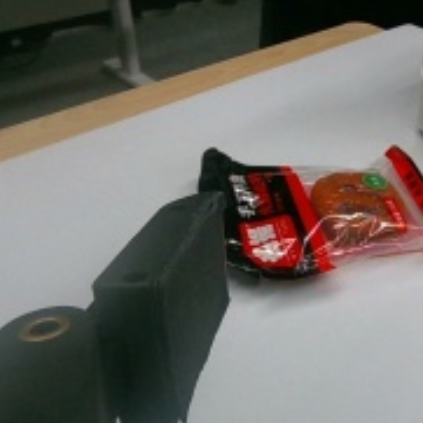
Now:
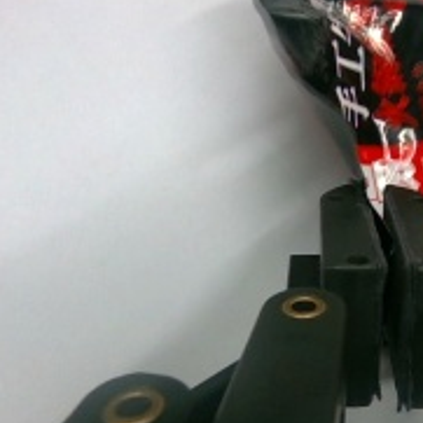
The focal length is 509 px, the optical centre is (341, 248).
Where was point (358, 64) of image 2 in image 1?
[248, 197]
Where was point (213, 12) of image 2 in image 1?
[188, 185]
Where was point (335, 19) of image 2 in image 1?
[239, 181]
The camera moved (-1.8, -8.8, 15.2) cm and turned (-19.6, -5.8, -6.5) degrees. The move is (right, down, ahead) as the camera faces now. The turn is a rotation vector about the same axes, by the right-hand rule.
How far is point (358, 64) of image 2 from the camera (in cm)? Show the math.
Same point in image 1: (248, 197)
Lens distortion: small
With the camera's turn undone = (248, 197) rotated by (19.6, 5.8, 6.5) degrees = (312, 1)
Shift in y = 1 - 64 = -63 px
Pixels from centre = 1 - 248 = -247 px
Depth = (focal length * move down - pixels from centre * move ahead) / shift = (509 * (-8.8) - (-247) * 15.2) / (-63) = (-4479.2 - (-3754.4)) / (-63) = -724.8 / (-63) = 11.5 cm
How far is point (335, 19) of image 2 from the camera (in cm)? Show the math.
Same point in image 1: (239, 181)
Lens distortion: small
With the camera's turn undone = (239, 181) rotated by (19.6, 5.8, 6.5) degrees = (303, -19)
Shift in y = -19 - 19 = -38 px
Pixels from centre = -19 - 248 = -267 px
Depth = (focal length * move down - pixels from centre * move ahead) / shift = (509 * (-8.8) - (-267) * 15.2) / (-38) = (-4479.2 - (-4058.4)) / (-38) = -420.8 / (-38) = 11.1 cm
